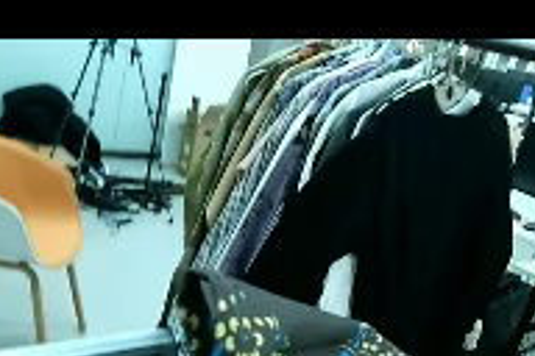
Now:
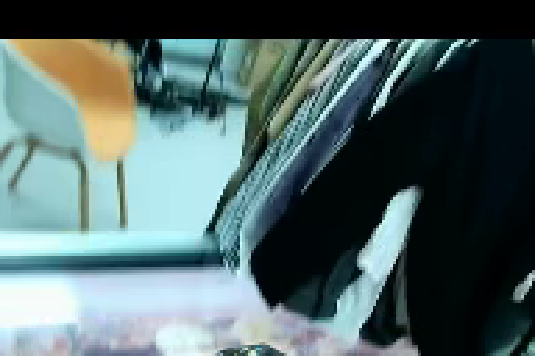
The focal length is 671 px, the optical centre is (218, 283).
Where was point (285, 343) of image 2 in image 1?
out of view
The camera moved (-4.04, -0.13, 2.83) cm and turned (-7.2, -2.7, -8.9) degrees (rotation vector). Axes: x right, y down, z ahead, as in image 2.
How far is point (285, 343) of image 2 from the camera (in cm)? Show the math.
In image 1: out of view, so can't triangulate
Estimated depth ≈ 117.2 cm
